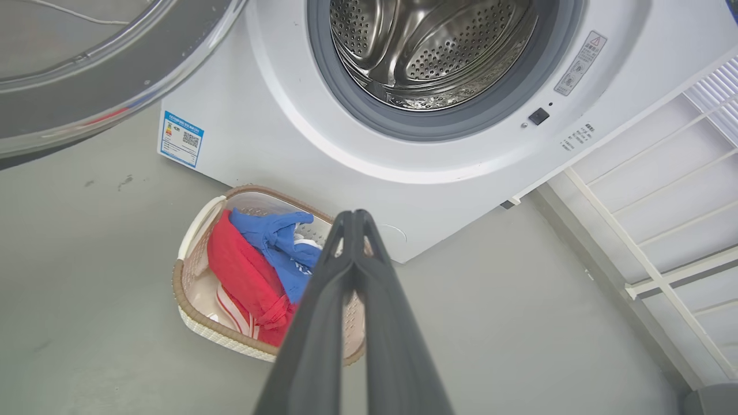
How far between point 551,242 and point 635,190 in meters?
0.614

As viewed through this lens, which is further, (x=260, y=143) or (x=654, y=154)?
(x=654, y=154)

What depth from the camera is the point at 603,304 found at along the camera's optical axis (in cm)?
132.1

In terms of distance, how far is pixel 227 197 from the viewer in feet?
1.423

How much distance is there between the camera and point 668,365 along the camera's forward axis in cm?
137.8

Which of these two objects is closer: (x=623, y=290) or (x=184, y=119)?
(x=184, y=119)

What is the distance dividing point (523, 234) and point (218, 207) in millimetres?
1303

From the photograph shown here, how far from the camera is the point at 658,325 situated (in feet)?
4.861

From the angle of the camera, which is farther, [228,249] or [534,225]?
[534,225]

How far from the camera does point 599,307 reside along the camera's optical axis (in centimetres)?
128.3

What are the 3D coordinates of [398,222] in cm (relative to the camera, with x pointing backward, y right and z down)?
(-61.0, 7.0, 4.9)

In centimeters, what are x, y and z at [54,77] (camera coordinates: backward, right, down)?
(-20.6, -24.2, -9.6)

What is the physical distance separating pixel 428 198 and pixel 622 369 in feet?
4.206

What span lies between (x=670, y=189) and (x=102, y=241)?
222.0 centimetres

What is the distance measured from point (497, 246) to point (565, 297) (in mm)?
405

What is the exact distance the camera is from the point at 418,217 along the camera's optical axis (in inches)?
23.29

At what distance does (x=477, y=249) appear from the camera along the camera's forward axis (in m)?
1.024

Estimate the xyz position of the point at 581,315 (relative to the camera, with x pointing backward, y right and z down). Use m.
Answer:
(-1.155, 0.904, 0.484)

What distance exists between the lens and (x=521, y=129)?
1.453 feet

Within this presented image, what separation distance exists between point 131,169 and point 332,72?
16.89 inches

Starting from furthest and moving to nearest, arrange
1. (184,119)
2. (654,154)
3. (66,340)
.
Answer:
(654,154) > (184,119) > (66,340)

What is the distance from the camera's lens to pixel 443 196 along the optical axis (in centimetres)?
53.8

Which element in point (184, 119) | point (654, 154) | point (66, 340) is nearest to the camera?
point (66, 340)
